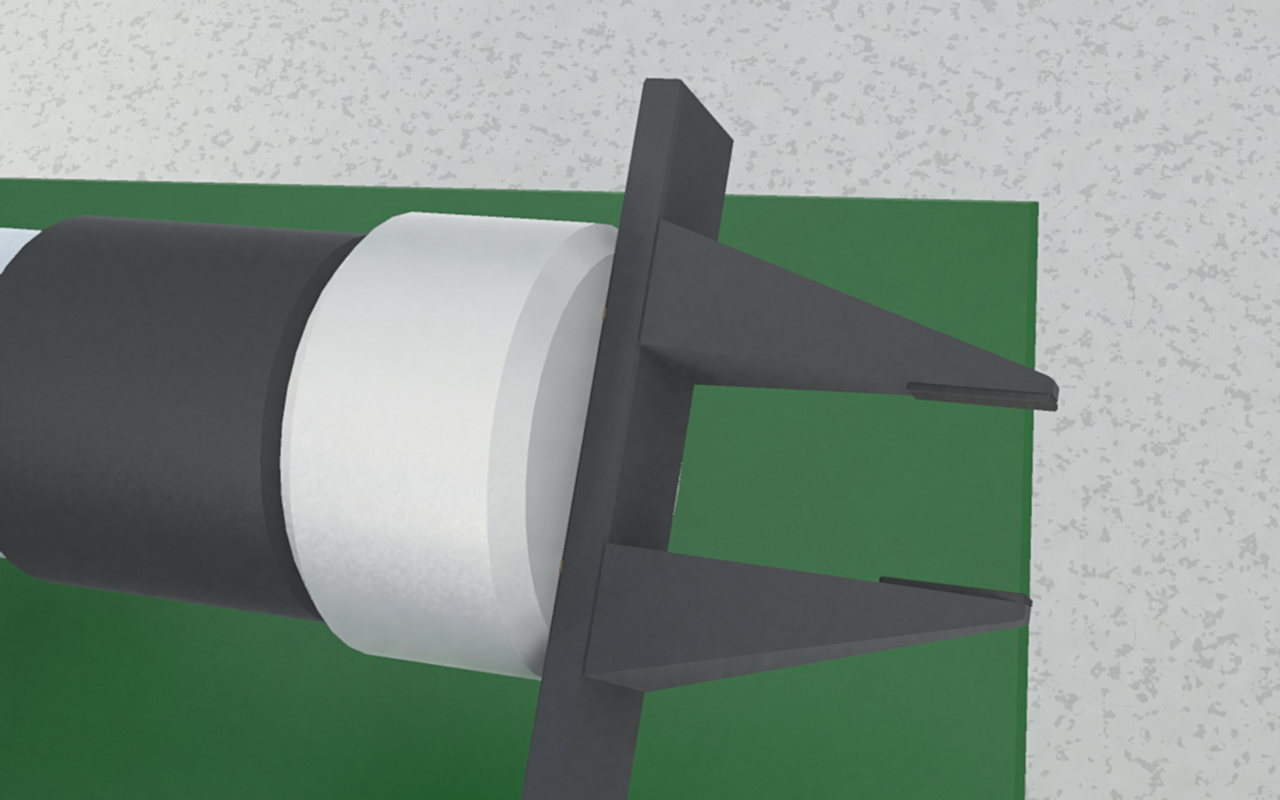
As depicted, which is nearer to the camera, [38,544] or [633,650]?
[633,650]

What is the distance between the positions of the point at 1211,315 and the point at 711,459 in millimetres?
1041

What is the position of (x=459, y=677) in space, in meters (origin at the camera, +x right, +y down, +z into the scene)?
(-0.034, 0.052, 0.381)

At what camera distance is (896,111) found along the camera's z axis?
1.482 m

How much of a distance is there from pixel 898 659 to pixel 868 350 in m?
0.127

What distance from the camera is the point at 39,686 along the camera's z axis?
1.283 ft

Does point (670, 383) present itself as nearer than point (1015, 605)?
No

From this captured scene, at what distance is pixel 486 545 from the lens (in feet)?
0.817

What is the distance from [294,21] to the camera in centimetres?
159.7

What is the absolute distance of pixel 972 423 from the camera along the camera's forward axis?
0.394m

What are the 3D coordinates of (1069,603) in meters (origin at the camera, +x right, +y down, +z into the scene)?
(0.272, 0.129, 1.279)

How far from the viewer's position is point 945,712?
0.366m

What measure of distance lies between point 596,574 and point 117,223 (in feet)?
0.302

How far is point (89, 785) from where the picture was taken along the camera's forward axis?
14.96 inches

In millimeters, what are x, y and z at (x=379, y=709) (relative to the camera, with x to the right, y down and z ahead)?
(-49, 58, 380)

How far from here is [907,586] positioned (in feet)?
0.826

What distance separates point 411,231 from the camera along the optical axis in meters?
0.270

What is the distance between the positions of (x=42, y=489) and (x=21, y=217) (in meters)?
0.186

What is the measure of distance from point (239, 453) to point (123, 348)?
0.078 feet

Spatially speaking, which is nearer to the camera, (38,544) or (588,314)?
(588,314)

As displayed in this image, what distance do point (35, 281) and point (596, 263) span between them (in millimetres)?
81
